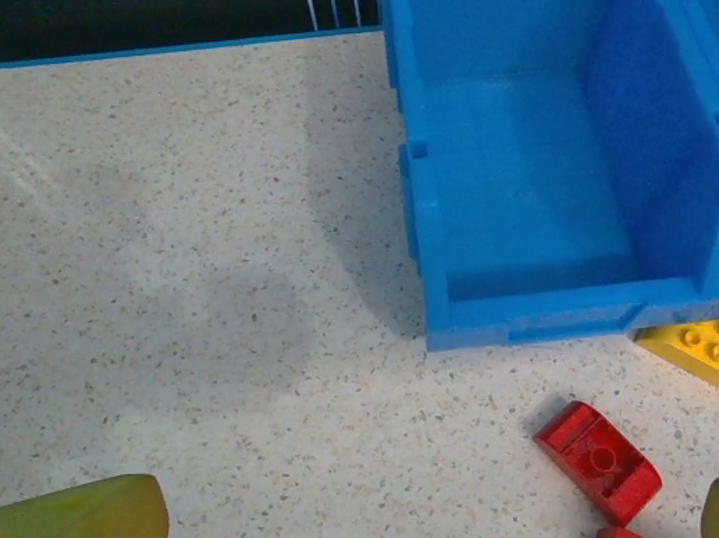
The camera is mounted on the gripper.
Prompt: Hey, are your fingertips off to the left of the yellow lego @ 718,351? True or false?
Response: true

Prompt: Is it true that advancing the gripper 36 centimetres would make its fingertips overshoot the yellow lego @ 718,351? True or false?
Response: true

